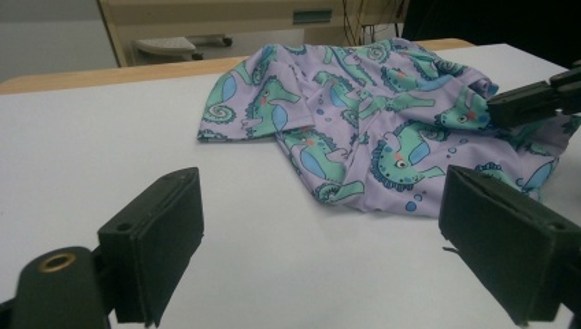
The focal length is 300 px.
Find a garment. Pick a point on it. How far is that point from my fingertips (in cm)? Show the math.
Where the fingertips would meet: at (316, 184), depth ≈ 11.4 cm
Garment: at (370, 129), depth ≈ 30.0 cm
Ahead = object depth - fingertip depth = 30.0 - 11.4 = 18.6 cm
Right of the fingertips ≈ 7.1 cm
Down from the fingertips ≈ -4.3 cm
Straight-line distance = √(ahead² + right² + down²) = √(18.6² + 7.1² + (-4.3)²) = 20.4 cm
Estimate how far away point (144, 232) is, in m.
0.064
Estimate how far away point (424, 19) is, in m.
1.357
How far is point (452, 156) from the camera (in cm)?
27.4
